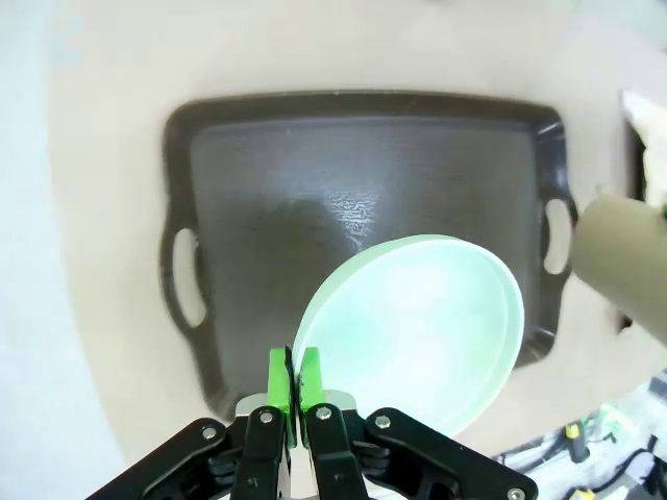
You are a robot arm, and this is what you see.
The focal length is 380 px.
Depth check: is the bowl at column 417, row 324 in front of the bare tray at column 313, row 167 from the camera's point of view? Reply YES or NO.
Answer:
YES.
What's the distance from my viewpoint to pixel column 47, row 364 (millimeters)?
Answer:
312 millimeters.
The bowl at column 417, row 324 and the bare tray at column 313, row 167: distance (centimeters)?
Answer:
19.1 centimeters.
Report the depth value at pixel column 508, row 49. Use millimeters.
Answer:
331 millimeters.
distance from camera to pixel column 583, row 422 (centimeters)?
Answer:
67.9 centimeters.
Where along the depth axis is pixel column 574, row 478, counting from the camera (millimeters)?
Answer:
731 millimeters.
